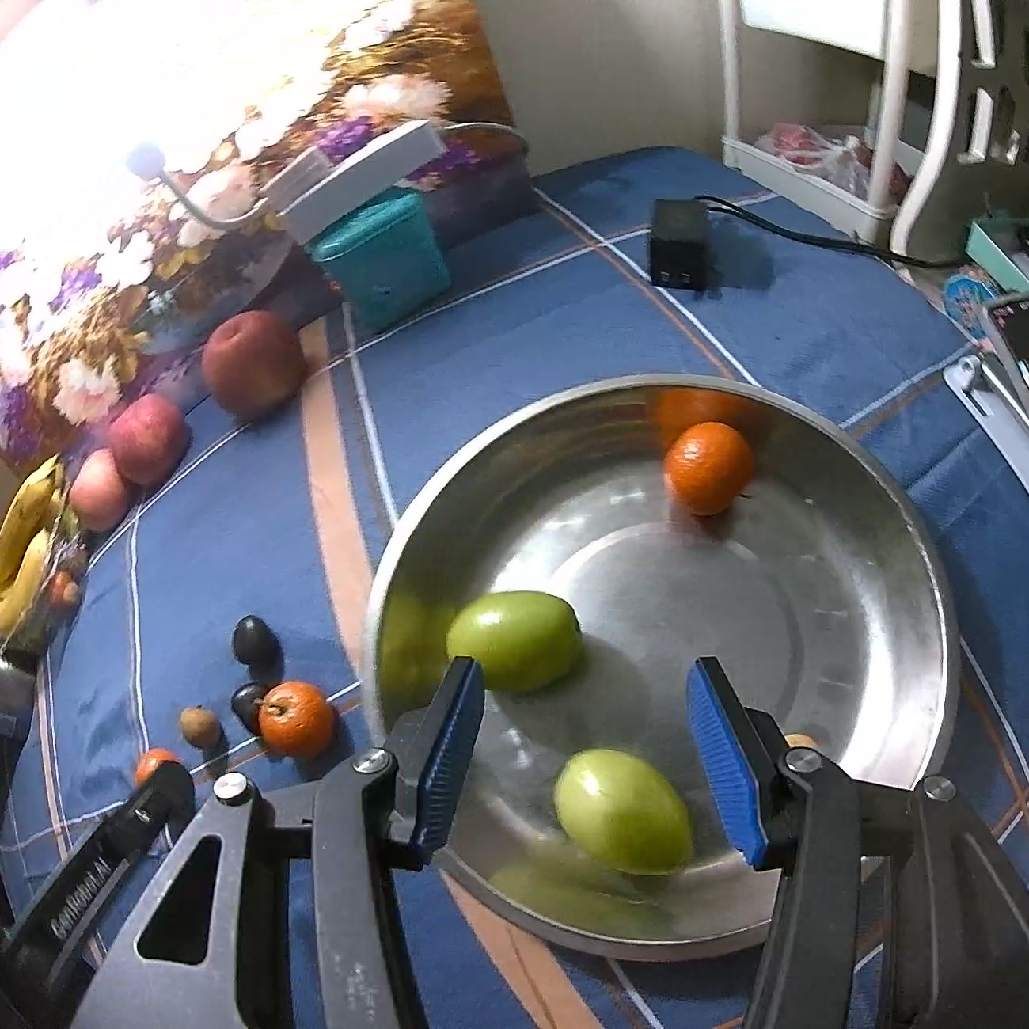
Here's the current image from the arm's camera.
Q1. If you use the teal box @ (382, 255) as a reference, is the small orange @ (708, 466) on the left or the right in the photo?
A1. Right.

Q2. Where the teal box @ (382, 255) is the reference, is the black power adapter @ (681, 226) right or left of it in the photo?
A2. Right.

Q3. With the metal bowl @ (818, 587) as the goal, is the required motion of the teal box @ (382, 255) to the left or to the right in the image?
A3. Right.

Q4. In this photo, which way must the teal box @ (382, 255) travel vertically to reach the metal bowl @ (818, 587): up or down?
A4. Down.

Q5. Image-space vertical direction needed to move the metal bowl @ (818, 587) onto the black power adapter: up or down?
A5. Up.

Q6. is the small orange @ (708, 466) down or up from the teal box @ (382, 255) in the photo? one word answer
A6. Down.

